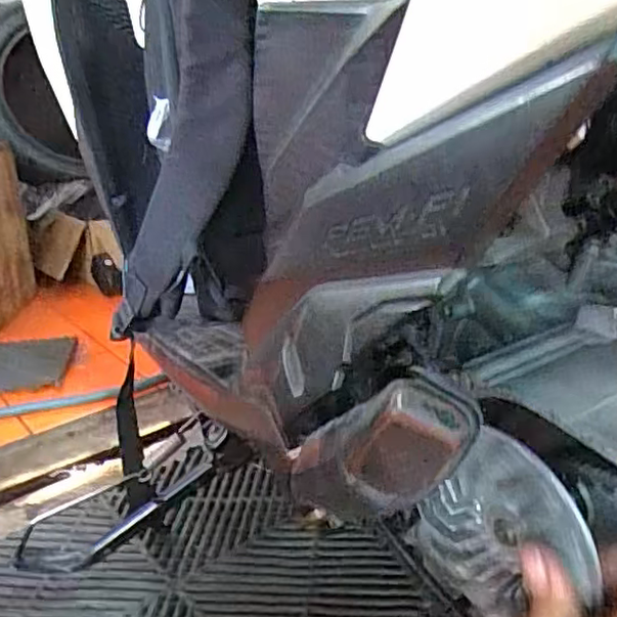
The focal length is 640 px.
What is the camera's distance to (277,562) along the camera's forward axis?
71.0cm

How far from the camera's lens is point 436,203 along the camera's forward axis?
8.58 inches

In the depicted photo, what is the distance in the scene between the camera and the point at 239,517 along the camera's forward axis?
0.788 m

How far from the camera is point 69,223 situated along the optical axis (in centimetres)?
154.4

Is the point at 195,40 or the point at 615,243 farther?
the point at 195,40

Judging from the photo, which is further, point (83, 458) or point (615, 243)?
point (83, 458)

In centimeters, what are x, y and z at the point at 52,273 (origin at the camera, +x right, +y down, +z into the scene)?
(-59.0, -8.0, 155.2)

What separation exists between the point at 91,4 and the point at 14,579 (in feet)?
2.028

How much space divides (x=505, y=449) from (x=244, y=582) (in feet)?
1.608

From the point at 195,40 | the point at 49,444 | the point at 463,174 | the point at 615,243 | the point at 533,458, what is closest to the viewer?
the point at 463,174

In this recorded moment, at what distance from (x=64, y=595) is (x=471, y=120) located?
0.667m

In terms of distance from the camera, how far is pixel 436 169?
0.216 m

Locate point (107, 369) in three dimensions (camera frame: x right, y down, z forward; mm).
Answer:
(-346, 108, 1154)

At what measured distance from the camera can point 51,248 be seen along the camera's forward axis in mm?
1555

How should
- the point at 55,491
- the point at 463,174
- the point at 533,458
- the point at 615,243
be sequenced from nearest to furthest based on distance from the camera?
the point at 463,174 → the point at 533,458 → the point at 615,243 → the point at 55,491

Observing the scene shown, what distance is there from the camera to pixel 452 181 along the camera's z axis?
210mm

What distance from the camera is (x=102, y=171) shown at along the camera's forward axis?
81.0 centimetres

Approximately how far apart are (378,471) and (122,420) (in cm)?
54.4

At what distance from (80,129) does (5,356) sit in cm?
59.8

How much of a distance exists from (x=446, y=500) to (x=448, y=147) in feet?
0.617

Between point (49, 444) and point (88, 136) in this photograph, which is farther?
point (49, 444)

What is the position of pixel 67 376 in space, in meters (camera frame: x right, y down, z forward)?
(-0.408, 0.116, 1.133)

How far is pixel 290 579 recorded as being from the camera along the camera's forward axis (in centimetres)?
68.6
